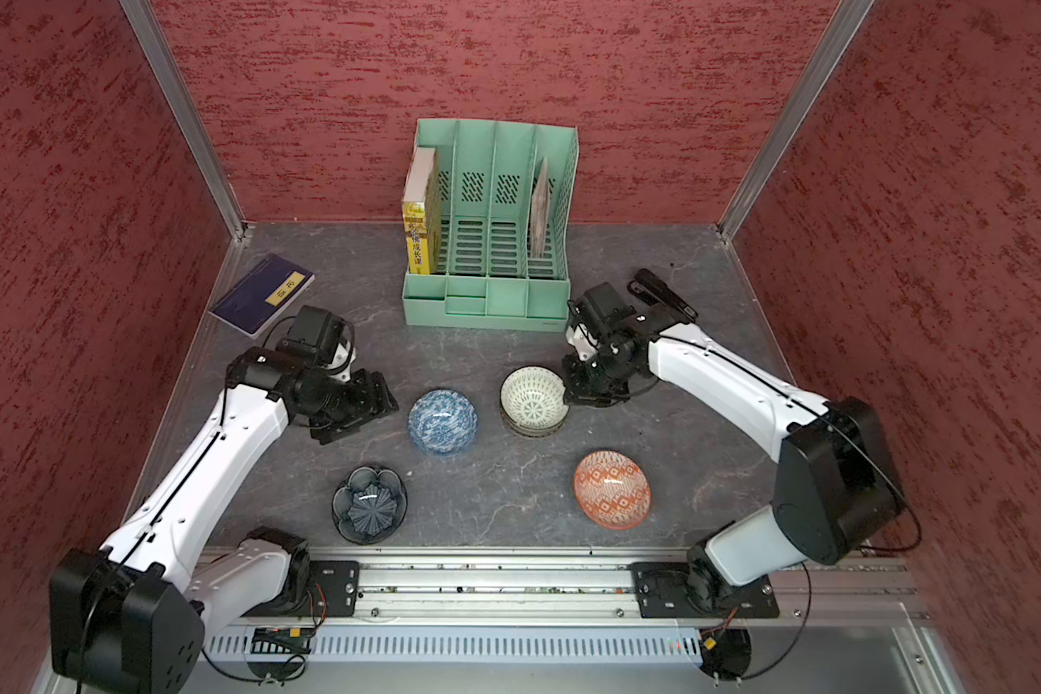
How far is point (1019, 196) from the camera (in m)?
0.62
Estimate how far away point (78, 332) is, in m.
0.75
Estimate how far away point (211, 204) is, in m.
1.17
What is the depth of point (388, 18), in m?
0.89
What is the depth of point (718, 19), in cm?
89.3
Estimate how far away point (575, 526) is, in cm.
81.5
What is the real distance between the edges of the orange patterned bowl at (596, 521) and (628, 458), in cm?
11.2
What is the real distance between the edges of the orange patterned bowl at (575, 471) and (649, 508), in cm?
12.1
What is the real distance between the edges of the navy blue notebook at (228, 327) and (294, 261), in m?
0.20
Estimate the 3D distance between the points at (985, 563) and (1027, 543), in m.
0.07
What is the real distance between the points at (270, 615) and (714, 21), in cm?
117.7
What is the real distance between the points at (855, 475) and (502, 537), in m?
0.50
